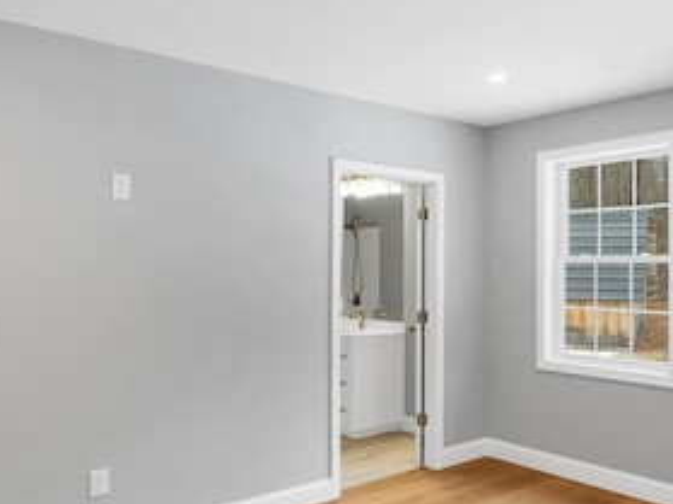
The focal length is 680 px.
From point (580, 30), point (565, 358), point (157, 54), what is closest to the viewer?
point (580, 30)

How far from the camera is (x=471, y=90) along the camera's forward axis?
4.17 m

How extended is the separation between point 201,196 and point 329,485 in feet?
6.37

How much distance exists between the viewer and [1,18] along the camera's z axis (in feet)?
11.0

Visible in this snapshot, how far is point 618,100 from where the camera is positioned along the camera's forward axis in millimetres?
4243

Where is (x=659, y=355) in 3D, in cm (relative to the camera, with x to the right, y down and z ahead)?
(211, 68, 415)

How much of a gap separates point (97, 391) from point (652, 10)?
317cm

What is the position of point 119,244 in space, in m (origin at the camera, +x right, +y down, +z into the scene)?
(-1.06, -0.04, 3.66)

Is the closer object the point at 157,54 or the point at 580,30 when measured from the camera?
the point at 580,30

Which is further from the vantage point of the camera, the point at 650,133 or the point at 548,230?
the point at 548,230

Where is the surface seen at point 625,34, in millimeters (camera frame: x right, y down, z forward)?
(1400, -1045, 3091)

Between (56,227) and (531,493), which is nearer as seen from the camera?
(56,227)

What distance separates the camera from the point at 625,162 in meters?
4.39

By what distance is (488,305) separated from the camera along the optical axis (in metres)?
5.20

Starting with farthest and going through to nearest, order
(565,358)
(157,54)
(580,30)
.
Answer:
(565,358) > (157,54) > (580,30)

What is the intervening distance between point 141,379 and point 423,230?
88.8 inches

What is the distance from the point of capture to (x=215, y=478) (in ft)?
12.9

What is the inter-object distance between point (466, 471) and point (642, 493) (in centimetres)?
126

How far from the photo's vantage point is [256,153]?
13.4ft

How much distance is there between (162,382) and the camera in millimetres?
3780

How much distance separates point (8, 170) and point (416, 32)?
1.97 meters

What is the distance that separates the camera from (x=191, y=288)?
12.7 feet

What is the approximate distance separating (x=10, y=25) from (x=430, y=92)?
7.39 ft
